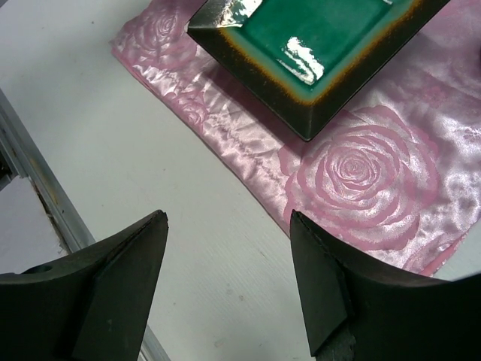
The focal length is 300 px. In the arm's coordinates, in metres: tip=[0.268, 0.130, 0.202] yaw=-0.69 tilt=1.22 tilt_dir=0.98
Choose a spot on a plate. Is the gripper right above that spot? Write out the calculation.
Plate: at (303, 54)
Going straight down, the gripper lands at: (280, 252)
Offset right in the image ≈ 0.041 m
Offset up in the image ≈ 0.201 m
Image right, in the arm's axes = (cos(yaw), sin(yaw)) = (cos(-0.69), sin(-0.69)) = (0.771, -0.637)
Image up, in the arm's axes = (-sin(yaw), cos(yaw)) = (0.637, 0.771)
Move = offset right × image right + offset up × image up = 0.041 × (0.771, -0.637) + 0.201 × (0.637, 0.771) = (0.160, 0.129) m
Goal = tip + move = (0.268, 0.130) + (0.160, 0.129) = (0.428, 0.259) m
Distance to move = √(0.160² + 0.129²) = 0.206 m
Lined up (within 0.02 m)? 0.206 ≥ 0.02, so no
